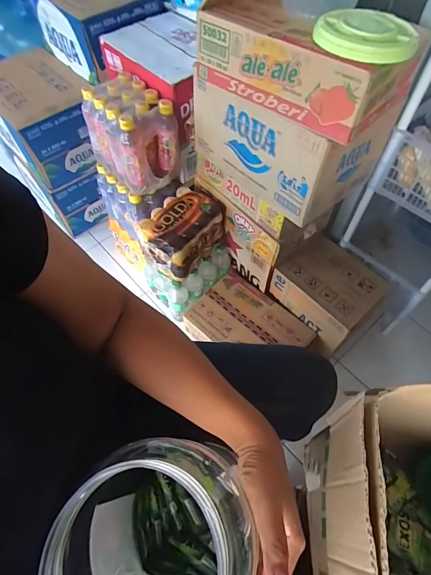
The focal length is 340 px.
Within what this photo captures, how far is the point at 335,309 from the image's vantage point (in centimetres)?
90.4

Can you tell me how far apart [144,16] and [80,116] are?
0.32m

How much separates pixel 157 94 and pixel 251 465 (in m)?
0.81

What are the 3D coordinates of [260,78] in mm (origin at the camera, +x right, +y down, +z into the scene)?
(74, -343, 566)

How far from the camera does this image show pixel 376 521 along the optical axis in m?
0.30

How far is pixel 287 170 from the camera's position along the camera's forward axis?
672 millimetres

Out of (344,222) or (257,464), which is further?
(344,222)

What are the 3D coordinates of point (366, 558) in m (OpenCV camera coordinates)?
(0.130, 0.232, 0.295)

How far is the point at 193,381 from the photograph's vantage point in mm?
363

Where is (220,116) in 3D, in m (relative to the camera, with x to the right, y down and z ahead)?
(0.011, -0.364, 0.733)

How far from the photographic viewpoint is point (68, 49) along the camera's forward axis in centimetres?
98.7

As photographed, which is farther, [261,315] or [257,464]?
[261,315]

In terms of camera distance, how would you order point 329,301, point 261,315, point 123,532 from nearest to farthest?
point 123,532 < point 329,301 < point 261,315

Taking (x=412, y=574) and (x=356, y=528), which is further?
(x=412, y=574)

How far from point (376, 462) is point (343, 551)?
0.10 meters

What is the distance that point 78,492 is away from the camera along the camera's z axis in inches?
8.69

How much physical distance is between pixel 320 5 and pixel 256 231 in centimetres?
46.0

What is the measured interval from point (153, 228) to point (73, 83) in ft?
1.71

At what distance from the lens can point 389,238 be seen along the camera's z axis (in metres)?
1.25

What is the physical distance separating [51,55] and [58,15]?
239 mm

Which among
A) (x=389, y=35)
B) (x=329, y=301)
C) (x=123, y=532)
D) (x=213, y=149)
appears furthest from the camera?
(x=329, y=301)

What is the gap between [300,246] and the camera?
3.309ft

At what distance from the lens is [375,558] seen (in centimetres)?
28.7
